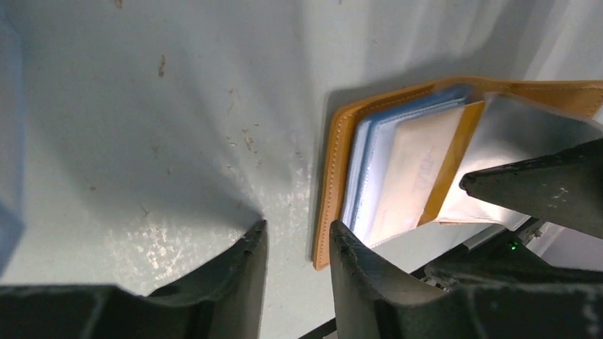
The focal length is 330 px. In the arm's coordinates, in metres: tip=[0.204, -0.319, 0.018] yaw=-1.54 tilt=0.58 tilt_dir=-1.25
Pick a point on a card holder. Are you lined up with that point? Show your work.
Card holder: pixel (577, 96)
Going straight down, the gripper lands at: (286, 215)
Gap right in the image ≈ 0.150 m
Gap up in the image ≈ 0.036 m
Image right, in the arm's axes = (cos(yaw), sin(yaw)) = (cos(-1.54), sin(-1.54)) = (0.031, -1.000)
Image up, in the arm's axes = (-sin(yaw), cos(yaw)) = (1.000, 0.031)
Move = gap right * image right + gap up * image up = 0.150 * (0.031, -1.000) + 0.036 * (1.000, 0.031) = (0.041, -0.149) m
New position = tip + move = (0.204, -0.319) + (0.041, -0.149) = (0.245, -0.468) m
Distance to move = sqrt(0.041^2 + (-0.149)^2) = 0.155 m
Lined up (within 0.02 m)? 0.155 >= 0.02, so no
